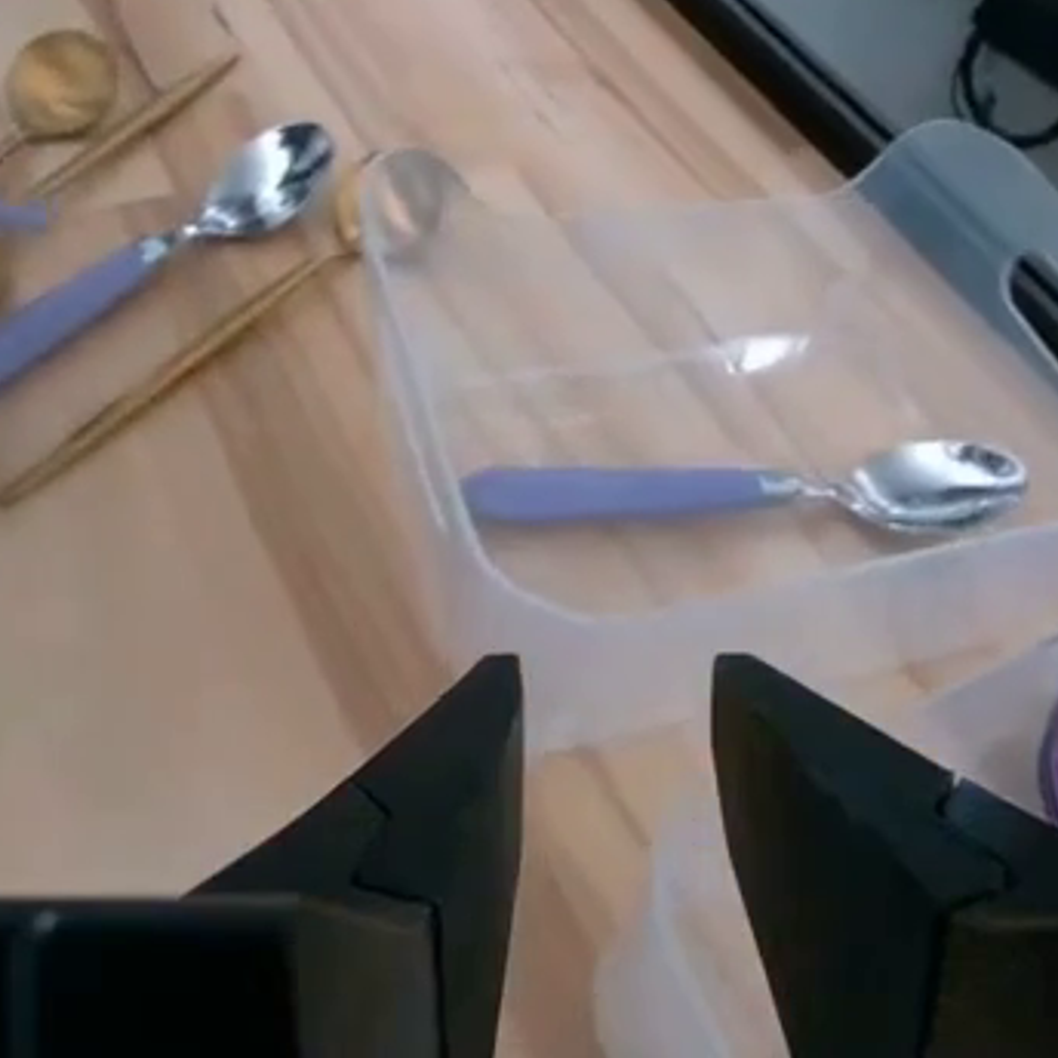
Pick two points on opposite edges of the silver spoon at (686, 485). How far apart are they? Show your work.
Physical span ≈ 16.3 cm
Endpoints: (462, 485), (1025, 485)
Apparent span = 1025 − 462 = 563 px
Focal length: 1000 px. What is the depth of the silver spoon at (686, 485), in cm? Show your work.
Depth = focal length × physical span / apparent span = 1000 × 16.3 / 563 = 29.0 cm
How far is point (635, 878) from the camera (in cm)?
22.8
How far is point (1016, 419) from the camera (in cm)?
34.1
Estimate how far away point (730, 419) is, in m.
0.317
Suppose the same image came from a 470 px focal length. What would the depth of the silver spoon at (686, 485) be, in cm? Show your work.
Depth = focal length × physical span / apparent span = 470 × 16.3 / 563 = 13.6 cm
